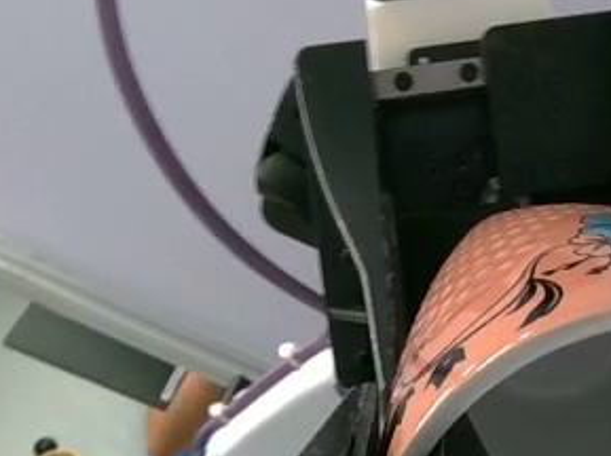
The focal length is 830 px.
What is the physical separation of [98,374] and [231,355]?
0.201m

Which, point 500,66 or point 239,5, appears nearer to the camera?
point 500,66

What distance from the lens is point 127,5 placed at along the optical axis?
725 mm

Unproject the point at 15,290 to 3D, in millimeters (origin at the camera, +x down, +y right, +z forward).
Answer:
(68, -298, 920)

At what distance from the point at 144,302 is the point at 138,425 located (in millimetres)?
2413

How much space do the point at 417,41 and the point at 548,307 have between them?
16.7 centimetres

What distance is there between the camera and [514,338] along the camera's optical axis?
0.359ft

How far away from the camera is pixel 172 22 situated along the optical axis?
719mm

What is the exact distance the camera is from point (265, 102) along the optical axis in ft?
2.394

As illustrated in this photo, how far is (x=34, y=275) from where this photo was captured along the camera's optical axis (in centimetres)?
90.0

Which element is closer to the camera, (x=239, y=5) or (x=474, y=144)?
(x=474, y=144)

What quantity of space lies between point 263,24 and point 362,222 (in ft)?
1.674

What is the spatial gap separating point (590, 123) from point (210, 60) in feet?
1.725

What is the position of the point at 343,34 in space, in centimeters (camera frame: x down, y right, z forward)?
(-15.1, 3.2, 67.3)

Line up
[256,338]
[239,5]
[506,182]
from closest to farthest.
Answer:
1. [506,182]
2. [239,5]
3. [256,338]

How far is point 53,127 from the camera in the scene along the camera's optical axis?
817 mm

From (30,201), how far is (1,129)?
0.077 m

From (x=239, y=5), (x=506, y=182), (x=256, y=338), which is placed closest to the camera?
(x=506, y=182)

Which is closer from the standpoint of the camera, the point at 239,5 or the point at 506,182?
the point at 506,182

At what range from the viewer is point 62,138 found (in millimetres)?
822

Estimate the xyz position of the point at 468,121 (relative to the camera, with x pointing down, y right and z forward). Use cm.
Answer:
(-3.2, 5.0, 25.2)

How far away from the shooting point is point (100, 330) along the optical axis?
90.4 cm

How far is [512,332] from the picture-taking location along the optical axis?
112mm
